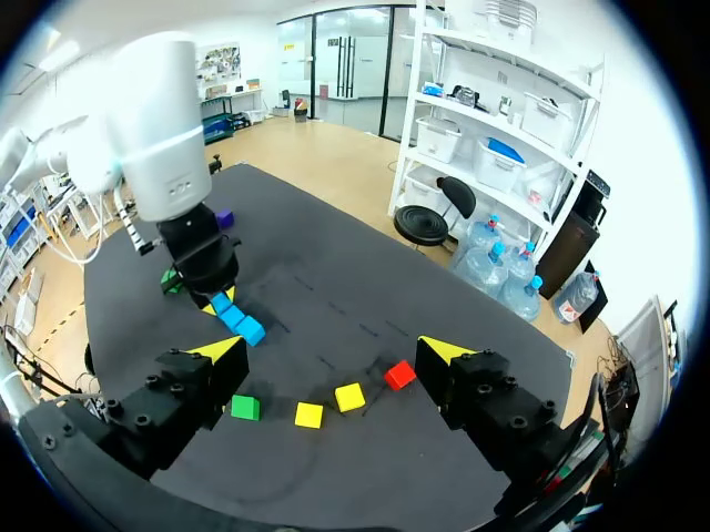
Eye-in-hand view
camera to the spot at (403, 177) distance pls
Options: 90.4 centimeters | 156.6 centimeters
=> 156.6 centimeters
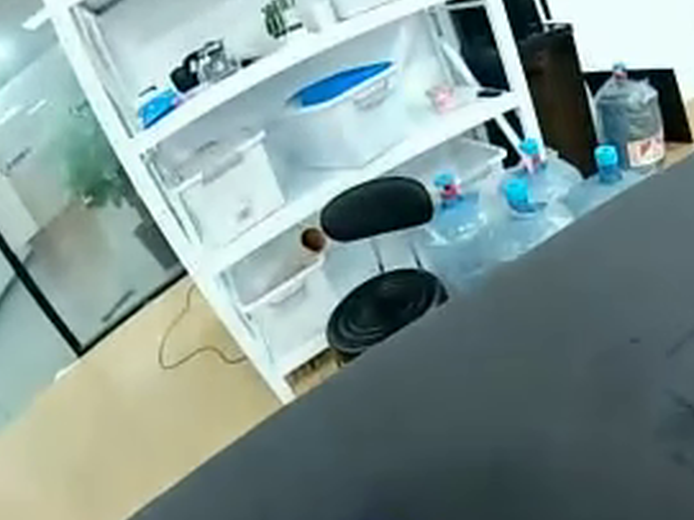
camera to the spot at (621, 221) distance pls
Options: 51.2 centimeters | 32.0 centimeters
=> 51.2 centimeters
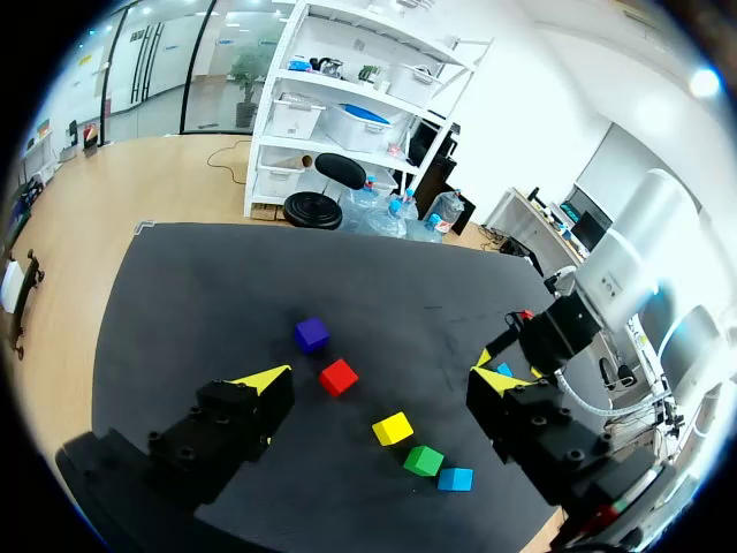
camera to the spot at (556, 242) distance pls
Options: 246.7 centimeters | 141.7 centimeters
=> 246.7 centimeters
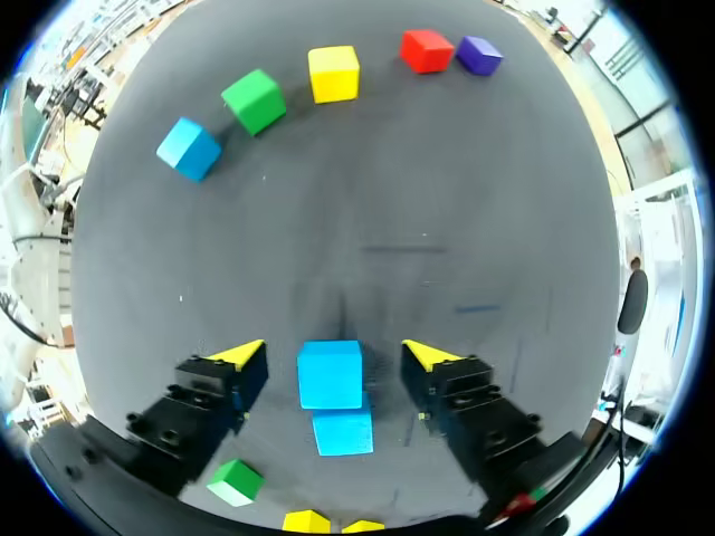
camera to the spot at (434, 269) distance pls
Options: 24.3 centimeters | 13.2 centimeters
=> 13.2 centimeters
